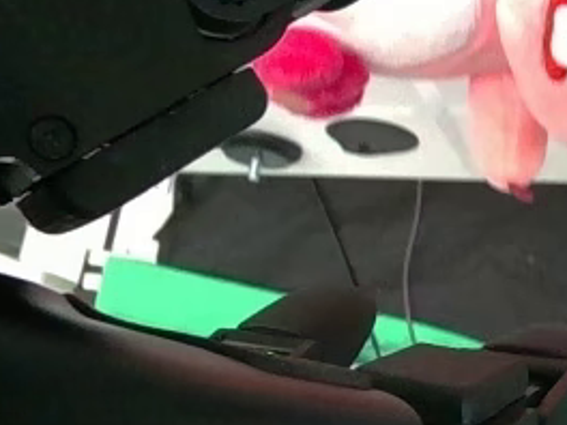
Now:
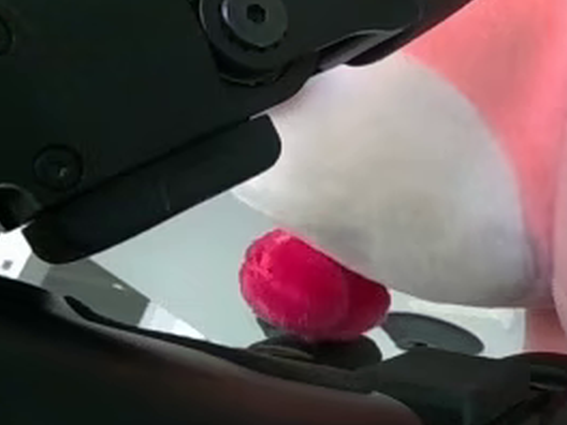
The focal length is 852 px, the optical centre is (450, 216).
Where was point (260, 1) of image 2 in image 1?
moved
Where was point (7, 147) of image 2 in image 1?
on the gripper
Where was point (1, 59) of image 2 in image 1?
on the gripper
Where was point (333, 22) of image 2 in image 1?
moved
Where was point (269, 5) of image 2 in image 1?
moved
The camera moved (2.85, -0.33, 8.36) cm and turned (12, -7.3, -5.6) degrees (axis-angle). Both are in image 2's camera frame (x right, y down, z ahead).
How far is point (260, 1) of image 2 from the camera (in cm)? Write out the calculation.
In image 1: it moved, so can't triangulate
Estimated depth ≈ 8.4 cm
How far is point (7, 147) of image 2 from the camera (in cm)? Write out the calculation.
In image 1: it moves with the camera, so can't triangulate
Estimated depth ≈ 7.0 cm
